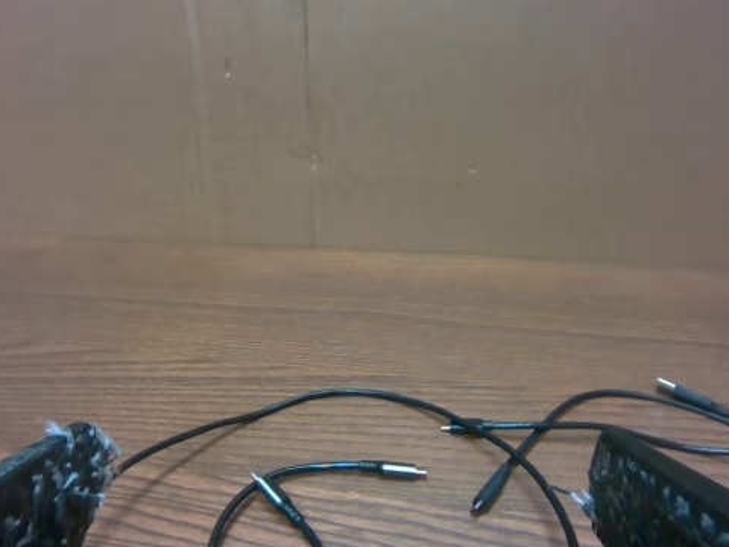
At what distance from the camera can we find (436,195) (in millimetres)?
593

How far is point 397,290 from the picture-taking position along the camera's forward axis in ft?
1.785

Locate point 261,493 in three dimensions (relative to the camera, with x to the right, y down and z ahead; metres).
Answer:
(-0.064, 0.137, 0.306)

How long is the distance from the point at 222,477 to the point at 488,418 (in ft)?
0.627

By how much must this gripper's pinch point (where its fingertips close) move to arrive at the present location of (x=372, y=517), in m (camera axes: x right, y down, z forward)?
(0.007, 0.109, 0.195)

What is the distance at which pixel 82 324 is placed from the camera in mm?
487

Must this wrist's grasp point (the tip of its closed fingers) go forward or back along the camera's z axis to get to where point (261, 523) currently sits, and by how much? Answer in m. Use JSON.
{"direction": "forward", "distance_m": 0.192}

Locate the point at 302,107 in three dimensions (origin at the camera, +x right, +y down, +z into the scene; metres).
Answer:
(-0.073, -0.196, 0.577)

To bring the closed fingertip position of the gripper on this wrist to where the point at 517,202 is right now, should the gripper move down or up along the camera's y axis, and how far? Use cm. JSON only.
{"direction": "up", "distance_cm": 11.7}

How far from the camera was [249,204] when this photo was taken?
63.9 centimetres

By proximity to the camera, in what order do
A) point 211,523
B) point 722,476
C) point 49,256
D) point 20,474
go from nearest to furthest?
point 20,474
point 211,523
point 722,476
point 49,256

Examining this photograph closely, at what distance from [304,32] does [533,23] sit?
0.243 meters

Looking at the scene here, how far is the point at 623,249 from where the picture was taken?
582 mm

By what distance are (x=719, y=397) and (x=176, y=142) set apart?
2.048 feet

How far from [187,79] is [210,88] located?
0.098 feet

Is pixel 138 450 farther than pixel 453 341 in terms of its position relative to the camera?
No

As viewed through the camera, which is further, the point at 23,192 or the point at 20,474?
the point at 23,192

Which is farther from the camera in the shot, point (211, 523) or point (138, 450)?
point (138, 450)

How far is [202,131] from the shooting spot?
610mm

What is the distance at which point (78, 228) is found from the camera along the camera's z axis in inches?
27.55

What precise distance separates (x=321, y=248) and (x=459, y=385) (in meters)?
0.308

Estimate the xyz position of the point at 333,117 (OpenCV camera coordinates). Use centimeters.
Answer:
(-3.7, -18.3, 57.6)

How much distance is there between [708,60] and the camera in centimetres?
49.1

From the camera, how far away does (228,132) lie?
606mm

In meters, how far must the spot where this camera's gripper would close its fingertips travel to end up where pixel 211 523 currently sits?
0.240

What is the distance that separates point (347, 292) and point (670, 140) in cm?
38.2

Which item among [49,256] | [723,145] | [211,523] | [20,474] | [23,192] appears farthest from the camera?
[23,192]
